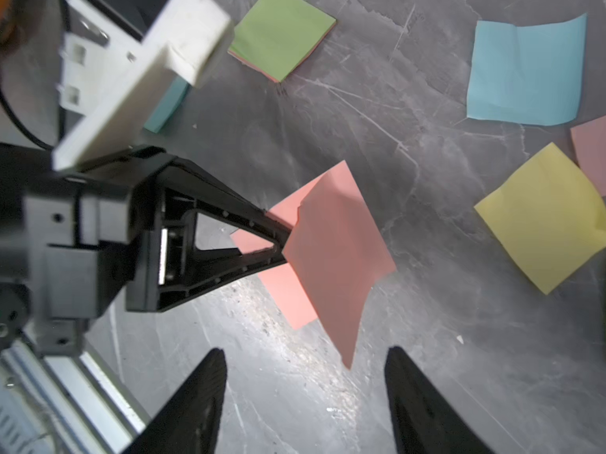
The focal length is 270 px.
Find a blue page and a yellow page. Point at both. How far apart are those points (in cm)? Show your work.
Blue page: pixel (526, 69), depth ≈ 20.5 cm
Yellow page: pixel (547, 218), depth ≈ 19.3 cm
Difference across the image ≈ 10.8 cm
Depth difference = 20.5 − 19.3 = 1.2 cm
Straight-line distance = √(difference across the image² + depth difference²) = √(10.8² + 1.2²) = 10.9 cm
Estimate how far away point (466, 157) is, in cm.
21.0
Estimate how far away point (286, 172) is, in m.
0.24
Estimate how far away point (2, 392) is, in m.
0.28
